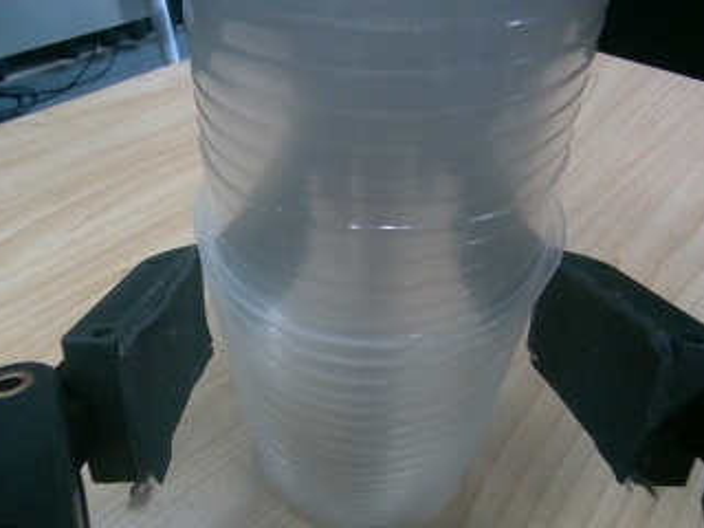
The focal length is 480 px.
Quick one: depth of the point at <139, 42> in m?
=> 1.915
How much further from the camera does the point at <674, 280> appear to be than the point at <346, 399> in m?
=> 0.131
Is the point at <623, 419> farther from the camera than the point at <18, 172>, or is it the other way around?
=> point at <18, 172>
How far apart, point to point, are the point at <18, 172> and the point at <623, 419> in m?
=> 0.318
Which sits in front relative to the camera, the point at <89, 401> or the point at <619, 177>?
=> point at <89, 401>
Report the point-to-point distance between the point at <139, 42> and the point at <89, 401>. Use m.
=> 2.235
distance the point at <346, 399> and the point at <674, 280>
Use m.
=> 0.194
